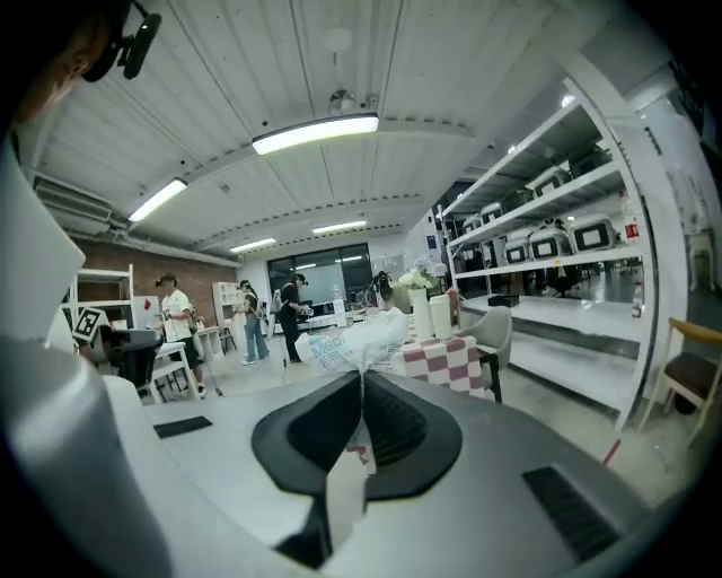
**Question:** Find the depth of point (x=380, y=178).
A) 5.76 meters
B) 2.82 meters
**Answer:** B) 2.82 meters

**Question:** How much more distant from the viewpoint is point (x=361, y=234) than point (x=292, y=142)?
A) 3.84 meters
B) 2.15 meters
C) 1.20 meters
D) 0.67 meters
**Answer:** A) 3.84 meters

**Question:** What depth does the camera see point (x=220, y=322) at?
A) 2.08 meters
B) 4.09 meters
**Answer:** B) 4.09 meters

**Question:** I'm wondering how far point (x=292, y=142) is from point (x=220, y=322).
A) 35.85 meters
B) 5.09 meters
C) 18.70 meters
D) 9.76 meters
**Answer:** B) 5.09 meters

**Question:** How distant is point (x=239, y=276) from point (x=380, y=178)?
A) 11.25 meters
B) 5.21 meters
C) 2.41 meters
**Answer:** B) 5.21 meters

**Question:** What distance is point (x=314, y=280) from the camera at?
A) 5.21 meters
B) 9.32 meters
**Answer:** A) 5.21 meters

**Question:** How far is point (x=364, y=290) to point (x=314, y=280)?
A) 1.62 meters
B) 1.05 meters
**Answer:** A) 1.62 meters

